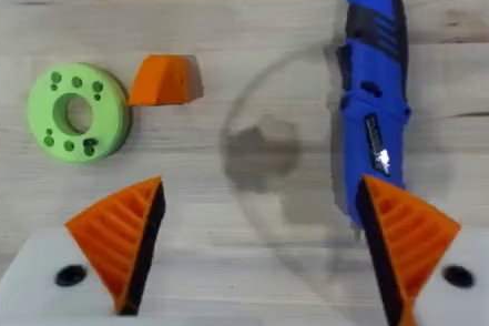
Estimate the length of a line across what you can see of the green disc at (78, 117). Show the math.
Real size ≈ 8.6 cm
Endpoints: (61, 65), (93, 160)
Size in pixels = √((93 − 61)² + (160 − 65)²) = 100 px
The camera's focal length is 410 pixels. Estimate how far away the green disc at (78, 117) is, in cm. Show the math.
Distance = focal length × real size ÷ size in pixels = 410 × 8.6 ÷ 100 = 35.3 cm
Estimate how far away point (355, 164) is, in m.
0.322
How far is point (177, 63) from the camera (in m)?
0.334
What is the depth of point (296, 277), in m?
0.386
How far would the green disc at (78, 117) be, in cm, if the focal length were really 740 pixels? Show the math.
Distance = focal length × real size ÷ size in pixels = 740 × 8.6 ÷ 100 = 63.6 cm
